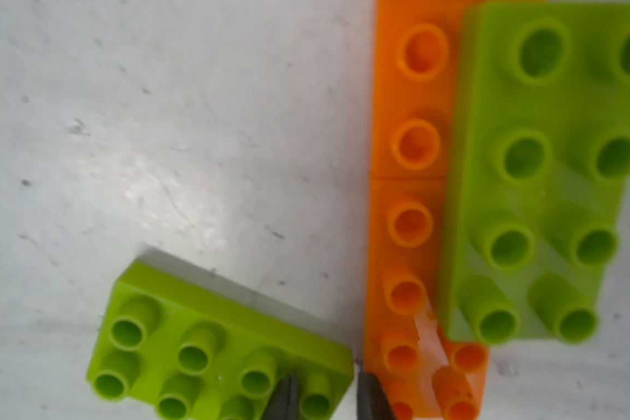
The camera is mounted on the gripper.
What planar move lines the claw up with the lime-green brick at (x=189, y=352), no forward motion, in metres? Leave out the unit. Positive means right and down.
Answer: [-0.036, -0.013]
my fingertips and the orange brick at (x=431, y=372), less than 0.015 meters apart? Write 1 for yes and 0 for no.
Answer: 0
